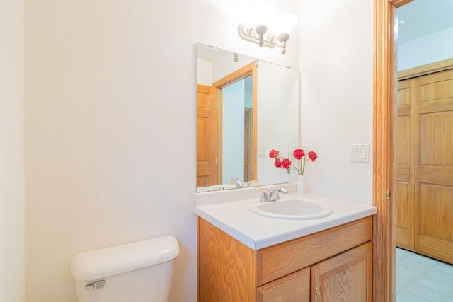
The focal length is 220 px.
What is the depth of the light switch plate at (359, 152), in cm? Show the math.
Endpoints: (350, 153), (369, 153)
Physical size: about 11.4 cm
Size in pixels = 369 - 350 = 19 px
Depth = focal length * physical size / size in pixels = 220 * 11.4 / 19 = 132.0 cm
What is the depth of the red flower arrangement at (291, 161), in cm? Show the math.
Endpoints: (268, 156), (317, 156)
Physical size: about 35.5 cm
Size in pixels = 317 - 268 = 49 px
Depth = focal length * physical size / size in pixels = 220 * 35.5 / 49 = 159.4 cm
